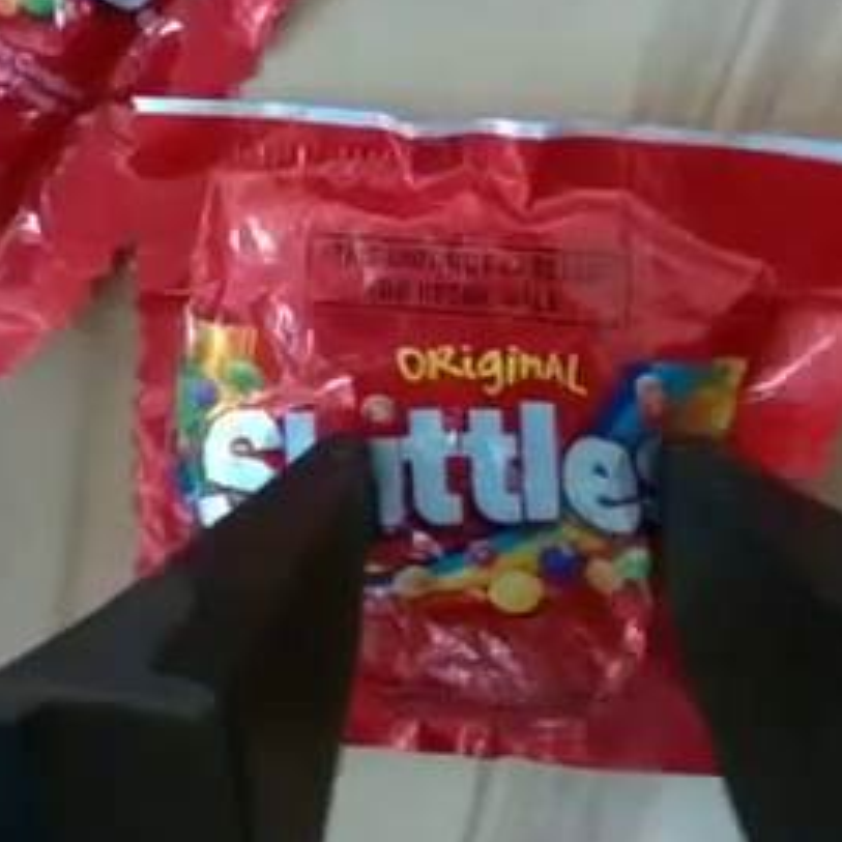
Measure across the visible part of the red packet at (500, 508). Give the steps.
Actual size ~ 6.1 cm
Edges: (480, 757), (531, 125)
Size in the image = sqrt((531 - 480)**2 + (757 - 125)**2) = 634 px
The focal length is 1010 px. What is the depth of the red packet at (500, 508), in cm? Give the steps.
Depth = focal length * actual size / size in the image = 1010 * 6.1 / 634 = 9.7 cm
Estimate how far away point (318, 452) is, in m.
0.099
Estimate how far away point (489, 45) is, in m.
0.092
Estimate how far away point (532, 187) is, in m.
0.088
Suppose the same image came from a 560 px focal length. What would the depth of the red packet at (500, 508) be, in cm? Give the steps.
Depth = focal length * actual size / size in the image = 560 * 6.1 / 634 = 5.4 cm
